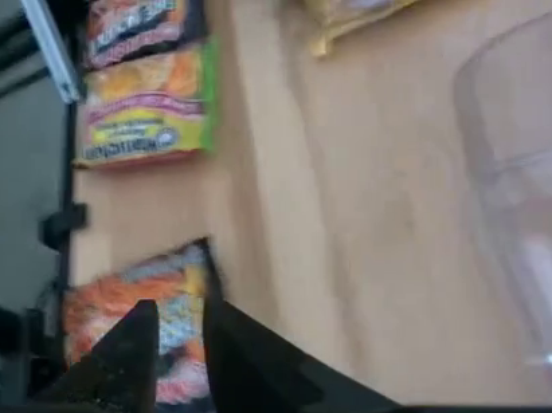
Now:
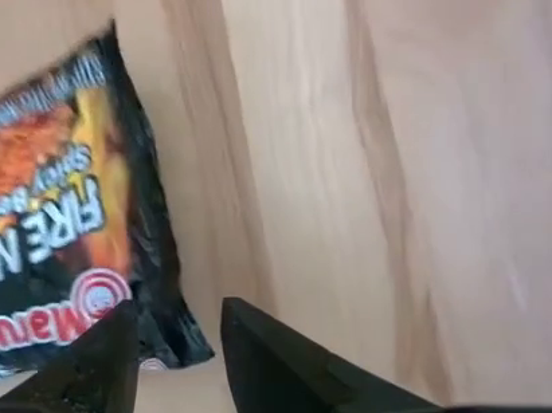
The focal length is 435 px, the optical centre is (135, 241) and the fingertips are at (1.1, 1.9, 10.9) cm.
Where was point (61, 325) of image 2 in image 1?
[171, 393]
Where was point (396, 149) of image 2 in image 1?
[357, 315]
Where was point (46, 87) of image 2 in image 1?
[169, 260]
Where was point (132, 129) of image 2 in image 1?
[214, 288]
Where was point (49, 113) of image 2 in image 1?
[169, 274]
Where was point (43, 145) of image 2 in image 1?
[167, 291]
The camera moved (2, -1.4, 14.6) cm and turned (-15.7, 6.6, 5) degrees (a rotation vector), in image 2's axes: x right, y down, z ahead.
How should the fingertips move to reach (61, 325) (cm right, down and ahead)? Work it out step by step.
Same point in image 1: (171, 393)
Lens distortion: small
With the camera's turn undone = (171, 393) rotated by (15.7, -6.6, -5) degrees = (127, 266)
Shift in x = 127 - 61 = 66 px
Pixels from centre = 127 - 135 = -8 px
Depth = (focal length * move right - pixels from centre * move ahead) / shift = (435 * 2 - (-8) * 14.6) / 66 = (870 - (-116.8)) / 66 = 986.8 / 66 = 15.0 cm
Right of the camera = (x - centre x) * depth / focal length = (61 - 135) * 15.0 / 435 = -2.6 cm
Down from the camera = (y - centre y) * depth / focal length = (325 - 241) * 15.0 / 435 = 2.9 cm
From the fingertips = (right, down, depth) - fingertips = (-2.6, 2.9, 15.0) - (1.1, 1.9, 10.9) = (-3.7, 1.0, 4.1) cm
Between the fingers? no
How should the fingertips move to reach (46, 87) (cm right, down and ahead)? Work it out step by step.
Same point in image 1: (169, 260)
Lens distortion: small
With the camera's turn undone = (169, 260) rotated by (15.7, -6.6, -5) degrees = (115, 138)
Shift in x = 115 - 46 = 69 px
Pixels from centre = 115 - 135 = -20 px
Depth = (focal length * move right - pixels from centre * move ahead) / shift = (435 * 2 - (-20) * 14.6) / 69 = (870 - (-292)) / 69 = 1162 / 69 = 16.8 cm
Right of the camera = (x - centre x) * depth / focal length = (46 - 135) * 16.8 / 435 = -3.4 cm
Down from the camera = (y - centre y) * depth / focal length = (87 - 241) * 16.8 / 435 = -5.9 cm
From the fingertips = (right, down, depth) - fingertips = (-3.4, -5.9, 16.8) - (1.1, 1.9, 10.9) = (-4.5, -7.8, 5.9) cm
Between the fingers? no
